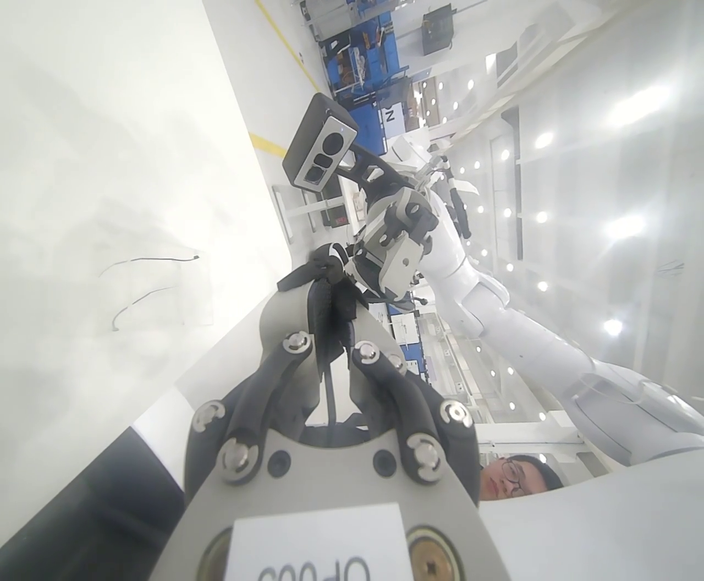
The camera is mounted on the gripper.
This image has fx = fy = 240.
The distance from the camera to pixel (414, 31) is 4.24 m.
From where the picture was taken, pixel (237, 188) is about 0.47 m away.
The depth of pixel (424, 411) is 0.07 m.
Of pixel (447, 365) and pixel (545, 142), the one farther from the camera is pixel (447, 365).
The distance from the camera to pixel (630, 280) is 3.56 m.
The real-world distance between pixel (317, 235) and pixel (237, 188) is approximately 2.40 m.
